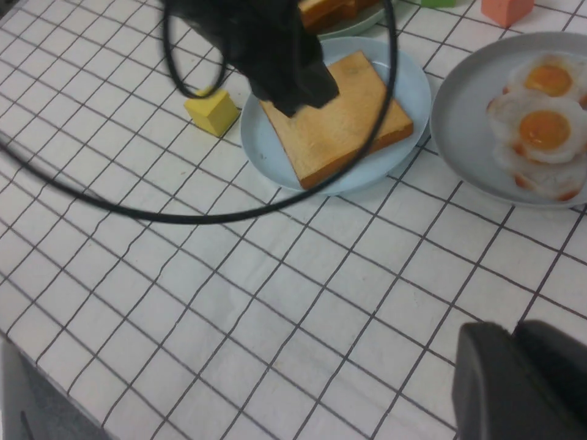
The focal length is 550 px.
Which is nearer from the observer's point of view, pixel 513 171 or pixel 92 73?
pixel 513 171

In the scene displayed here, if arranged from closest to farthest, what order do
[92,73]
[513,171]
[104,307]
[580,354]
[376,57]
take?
1. [580,354]
2. [513,171]
3. [104,307]
4. [376,57]
5. [92,73]

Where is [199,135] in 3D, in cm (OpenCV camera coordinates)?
(-10.0, -8.9, 58.9)

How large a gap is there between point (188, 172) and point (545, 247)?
339 millimetres

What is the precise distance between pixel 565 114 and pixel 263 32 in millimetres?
276

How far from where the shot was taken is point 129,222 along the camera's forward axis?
0.56m

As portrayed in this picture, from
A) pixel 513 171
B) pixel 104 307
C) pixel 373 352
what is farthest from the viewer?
pixel 104 307

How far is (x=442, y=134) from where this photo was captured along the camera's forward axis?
1.653 feet

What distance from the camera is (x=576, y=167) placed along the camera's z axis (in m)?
0.46

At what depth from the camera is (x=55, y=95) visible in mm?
683

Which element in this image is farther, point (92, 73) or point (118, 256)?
point (92, 73)

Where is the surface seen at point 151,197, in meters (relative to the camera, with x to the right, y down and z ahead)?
(-0.145, -0.023, 0.565)

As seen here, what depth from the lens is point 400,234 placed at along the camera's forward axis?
0.47 m

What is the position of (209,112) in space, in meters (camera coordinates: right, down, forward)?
(-0.084, -0.108, 0.556)

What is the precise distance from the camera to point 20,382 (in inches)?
20.36

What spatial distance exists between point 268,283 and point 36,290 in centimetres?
24.1

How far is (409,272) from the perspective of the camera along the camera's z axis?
45.5 cm

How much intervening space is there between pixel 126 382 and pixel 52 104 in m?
0.38

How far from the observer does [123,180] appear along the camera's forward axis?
586 mm

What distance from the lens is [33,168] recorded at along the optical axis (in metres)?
0.61

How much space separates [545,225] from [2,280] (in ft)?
1.68

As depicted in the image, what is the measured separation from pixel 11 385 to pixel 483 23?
575 millimetres
